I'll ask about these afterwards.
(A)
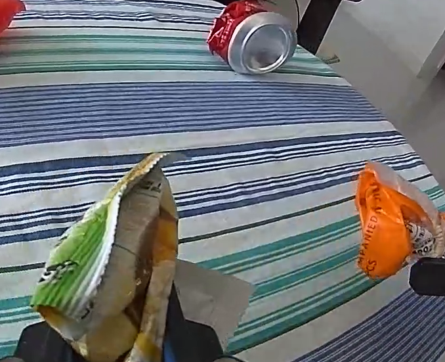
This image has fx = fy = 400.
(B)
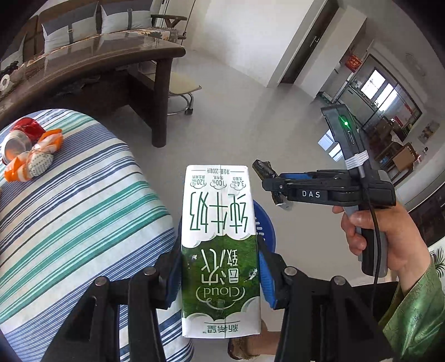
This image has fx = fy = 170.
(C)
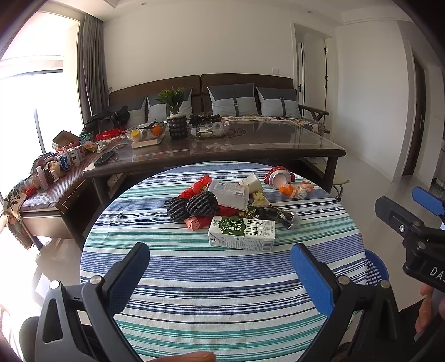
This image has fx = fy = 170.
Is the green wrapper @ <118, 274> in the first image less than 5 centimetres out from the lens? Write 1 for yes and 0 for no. 0
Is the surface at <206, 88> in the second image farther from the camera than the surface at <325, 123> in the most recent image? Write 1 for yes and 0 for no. 0
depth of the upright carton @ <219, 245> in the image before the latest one Approximately 10.1 centimetres
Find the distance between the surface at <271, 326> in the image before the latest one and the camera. Approximately 51.8 centimetres
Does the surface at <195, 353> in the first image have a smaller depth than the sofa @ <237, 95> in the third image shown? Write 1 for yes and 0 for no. 1
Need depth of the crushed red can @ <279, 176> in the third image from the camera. Approximately 44.9 centimetres
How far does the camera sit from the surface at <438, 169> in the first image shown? Approximately 156.7 centimetres
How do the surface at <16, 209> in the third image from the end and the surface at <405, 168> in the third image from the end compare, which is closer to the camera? The surface at <16, 209> in the third image from the end
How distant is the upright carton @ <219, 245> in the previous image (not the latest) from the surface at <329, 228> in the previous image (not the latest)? Approximately 106.6 centimetres
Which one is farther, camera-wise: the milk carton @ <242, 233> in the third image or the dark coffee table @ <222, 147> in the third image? The dark coffee table
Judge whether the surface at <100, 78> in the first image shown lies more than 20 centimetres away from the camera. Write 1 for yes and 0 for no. 1
